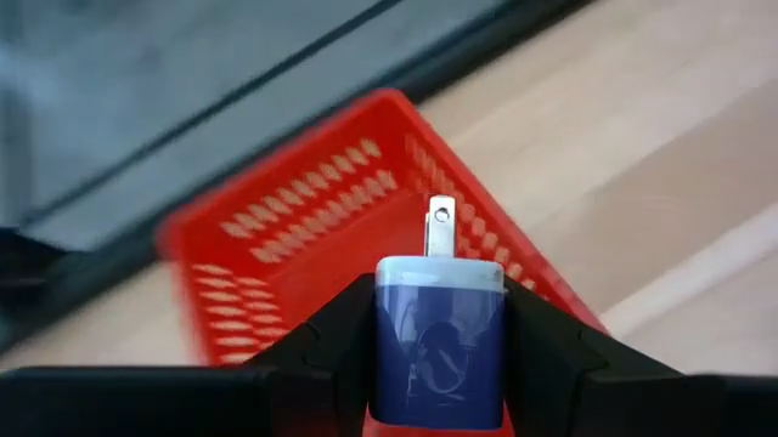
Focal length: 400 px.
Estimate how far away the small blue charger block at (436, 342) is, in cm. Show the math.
Physical size ≈ 2.7 cm
Opposite edges: (377, 340), (503, 345)
Size in the image = √((503 - 377)² + (345 - 340)²) = 126 px
Depth = focal length × physical size / size in the image = 400 × 2.7 / 126 = 8.6 cm
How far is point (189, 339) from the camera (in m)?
0.20
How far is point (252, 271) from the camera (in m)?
0.19
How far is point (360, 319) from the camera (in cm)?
7.8
